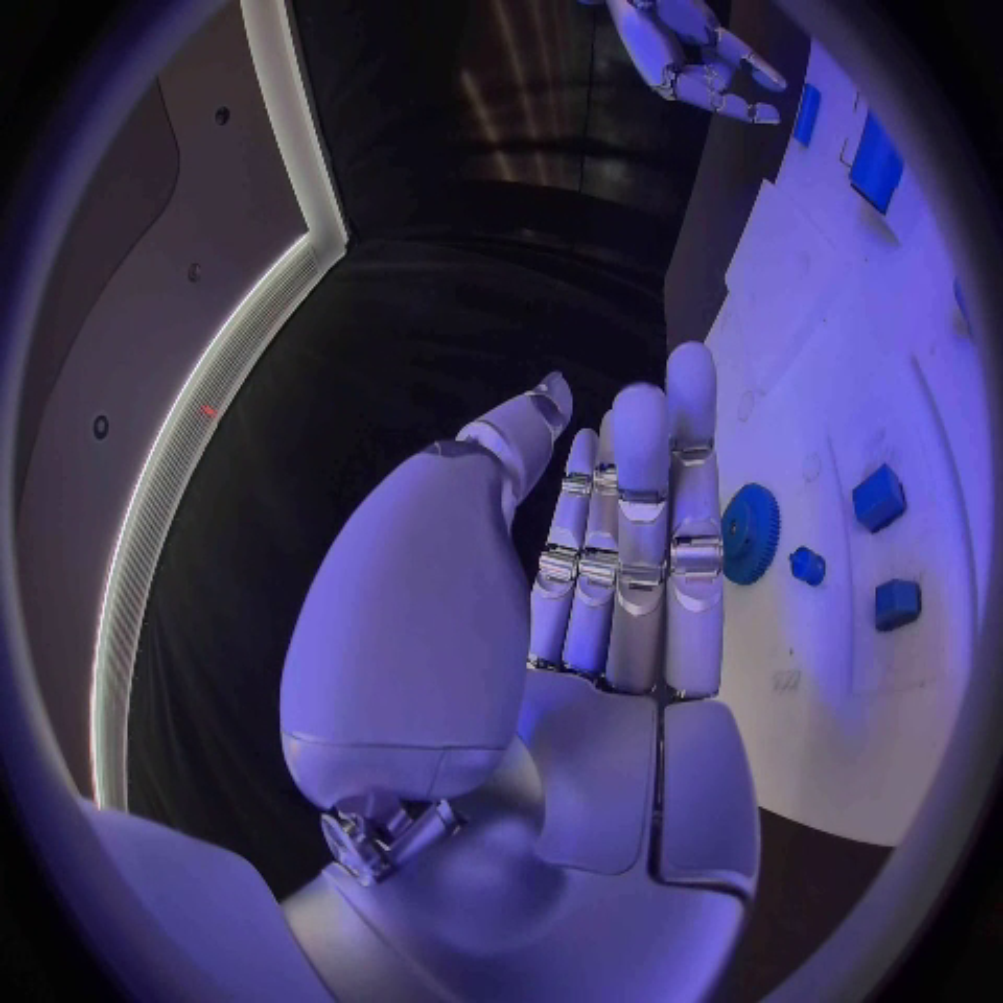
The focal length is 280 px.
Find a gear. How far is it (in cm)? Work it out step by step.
Position in the image: (751, 533)
Edges: (751, 483), (751, 584)
Apparent size = 584 - 483 = 101 px
Real size ≈ 5.8 cm
Distance = focal length * real size / apparent size = 280 * 5.8 / 101 = 16.1 cm
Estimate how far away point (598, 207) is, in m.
0.79
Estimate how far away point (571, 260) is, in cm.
98.4
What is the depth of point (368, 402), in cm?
81.7
